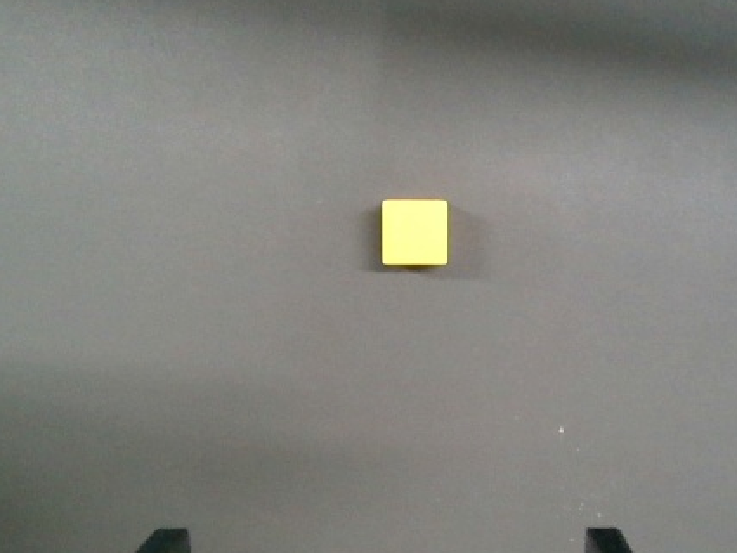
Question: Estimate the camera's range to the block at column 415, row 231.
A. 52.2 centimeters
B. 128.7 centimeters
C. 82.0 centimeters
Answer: A. 52.2 centimeters

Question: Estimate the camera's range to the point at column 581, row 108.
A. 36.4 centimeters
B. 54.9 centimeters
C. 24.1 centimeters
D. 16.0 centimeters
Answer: B. 54.9 centimeters

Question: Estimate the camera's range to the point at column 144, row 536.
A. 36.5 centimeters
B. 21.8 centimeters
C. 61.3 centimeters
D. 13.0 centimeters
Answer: C. 61.3 centimeters

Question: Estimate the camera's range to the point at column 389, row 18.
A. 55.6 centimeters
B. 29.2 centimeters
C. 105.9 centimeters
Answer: A. 55.6 centimeters

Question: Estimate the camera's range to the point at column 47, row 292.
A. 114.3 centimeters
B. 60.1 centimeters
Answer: B. 60.1 centimeters

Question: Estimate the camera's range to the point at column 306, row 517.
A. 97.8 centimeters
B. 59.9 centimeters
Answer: B. 59.9 centimeters

